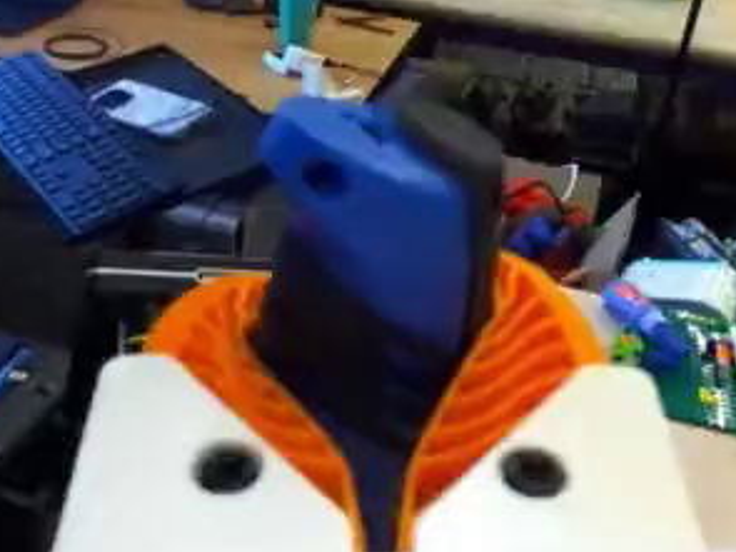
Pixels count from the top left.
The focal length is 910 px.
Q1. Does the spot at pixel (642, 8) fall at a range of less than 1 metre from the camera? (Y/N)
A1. N

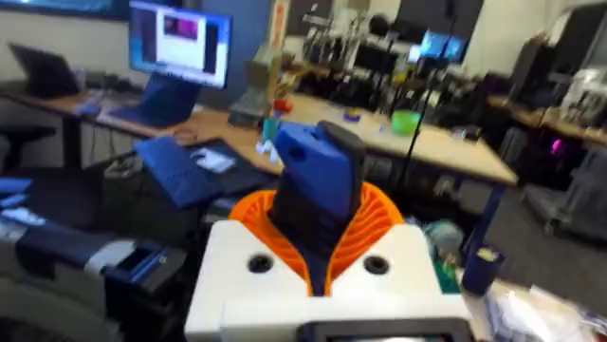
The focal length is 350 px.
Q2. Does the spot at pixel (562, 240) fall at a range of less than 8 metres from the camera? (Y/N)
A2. Y

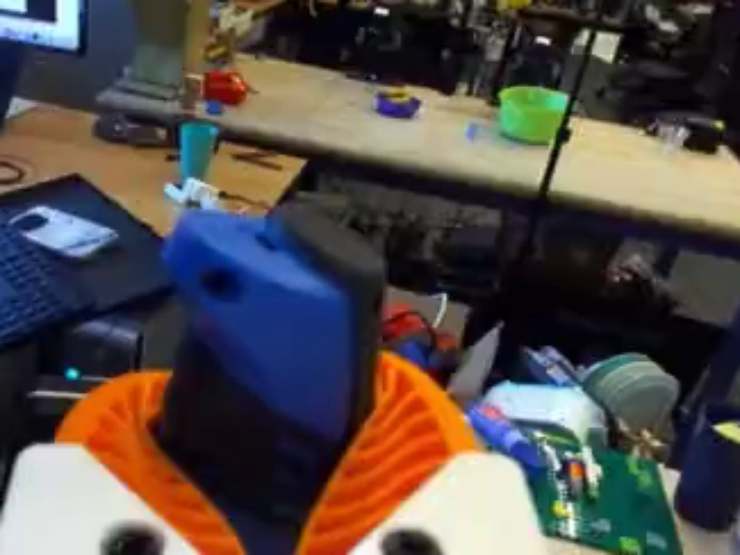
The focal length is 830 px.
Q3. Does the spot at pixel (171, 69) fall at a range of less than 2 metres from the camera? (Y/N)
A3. N

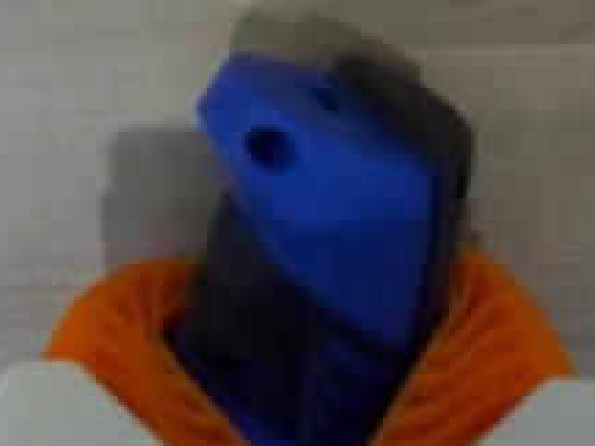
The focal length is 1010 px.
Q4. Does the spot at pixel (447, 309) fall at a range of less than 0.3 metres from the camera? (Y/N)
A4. Y

